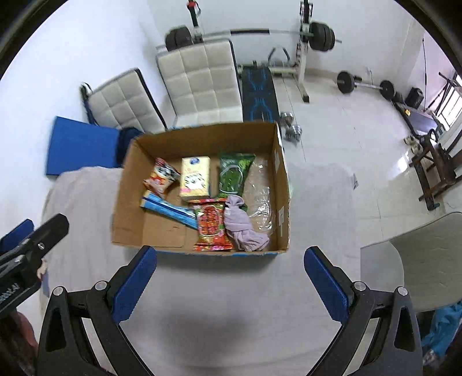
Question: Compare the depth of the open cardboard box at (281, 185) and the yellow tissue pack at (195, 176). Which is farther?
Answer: The yellow tissue pack sits farther back.

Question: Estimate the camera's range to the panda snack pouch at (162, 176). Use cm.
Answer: I'd say 39.4 cm.

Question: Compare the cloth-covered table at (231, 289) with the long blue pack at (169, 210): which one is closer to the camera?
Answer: The cloth-covered table is closest.

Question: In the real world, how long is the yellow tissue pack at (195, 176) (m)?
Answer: It's 0.101 m long.

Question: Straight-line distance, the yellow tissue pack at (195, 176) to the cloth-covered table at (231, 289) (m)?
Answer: Just about 0.256 m.

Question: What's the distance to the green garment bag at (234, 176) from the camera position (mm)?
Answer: 371 mm from the camera.

